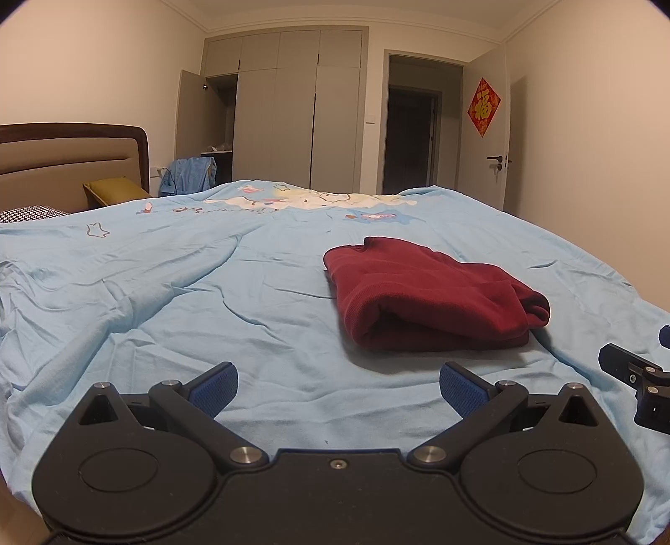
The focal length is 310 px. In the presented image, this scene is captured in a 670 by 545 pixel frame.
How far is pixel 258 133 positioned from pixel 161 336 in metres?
2.980

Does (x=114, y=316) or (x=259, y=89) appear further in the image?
(x=259, y=89)

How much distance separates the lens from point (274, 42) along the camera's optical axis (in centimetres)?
237.8

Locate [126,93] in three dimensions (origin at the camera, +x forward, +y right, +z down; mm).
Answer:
(1618, -1617, -1484)

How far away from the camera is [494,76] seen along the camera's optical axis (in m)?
1.947

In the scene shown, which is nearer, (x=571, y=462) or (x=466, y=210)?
(x=571, y=462)

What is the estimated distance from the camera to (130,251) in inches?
19.62

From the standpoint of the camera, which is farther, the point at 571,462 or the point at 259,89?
the point at 259,89

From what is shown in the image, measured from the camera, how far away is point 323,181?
2891mm

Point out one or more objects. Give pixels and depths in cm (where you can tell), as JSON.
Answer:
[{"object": "light blue bedsheet", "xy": [167, 293], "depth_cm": 31.8}, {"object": "dark red garment", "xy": [426, 293]}]

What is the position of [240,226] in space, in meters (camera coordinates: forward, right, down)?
(0.727, -0.240, -0.150)

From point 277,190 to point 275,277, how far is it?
4.468ft

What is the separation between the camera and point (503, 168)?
2050mm

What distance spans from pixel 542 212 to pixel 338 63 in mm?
2299

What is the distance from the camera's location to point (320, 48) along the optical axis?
240.4 cm

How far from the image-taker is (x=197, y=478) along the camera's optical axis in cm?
5.0

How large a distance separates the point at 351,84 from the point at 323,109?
37.0 centimetres

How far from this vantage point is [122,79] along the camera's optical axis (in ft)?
4.956
